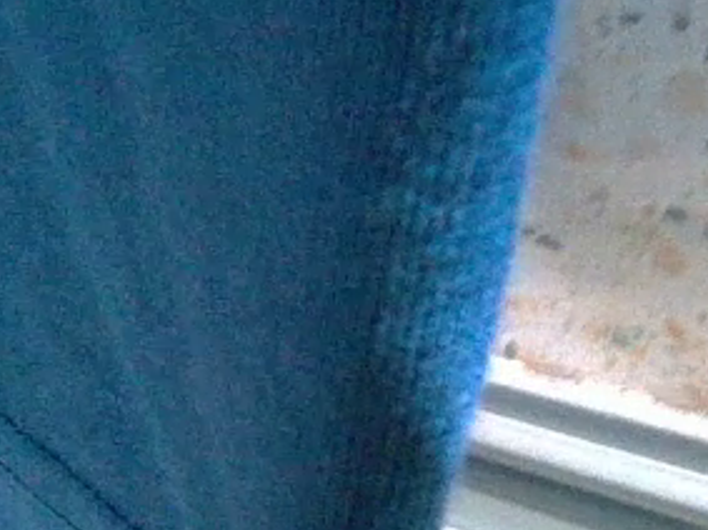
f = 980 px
### Given 30 cm, is the surface at (x=669, y=346) nearer the camera than that? Answer yes or no.
yes

### Given 12 cm, is the surface at (x=464, y=386) nearer the camera than that? Answer yes or no.
yes

### Given 24 cm, is the surface at (x=66, y=23) nearer the camera than that? Answer yes or no.
yes

### Given 3 cm, is the surface at (x=369, y=36) nearer the camera than that? Answer yes or no.
no

### Given 27 cm, is the surface at (x=16, y=38) nearer the camera than that? Answer yes or no.
yes

### Given 20 cm, is the surface at (x=268, y=143) nearer the camera than that? Answer yes or no.
yes

